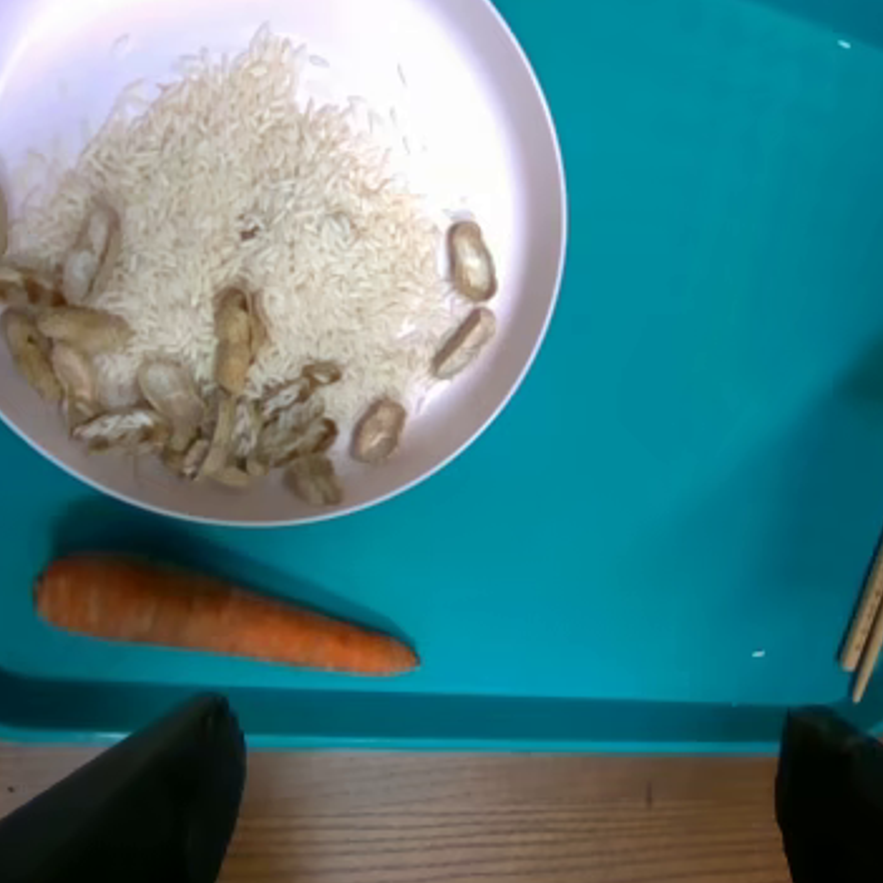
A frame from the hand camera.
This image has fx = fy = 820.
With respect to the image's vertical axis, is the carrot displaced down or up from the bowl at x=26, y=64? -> down
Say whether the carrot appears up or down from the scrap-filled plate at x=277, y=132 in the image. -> down
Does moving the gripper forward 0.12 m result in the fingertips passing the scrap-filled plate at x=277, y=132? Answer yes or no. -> No.
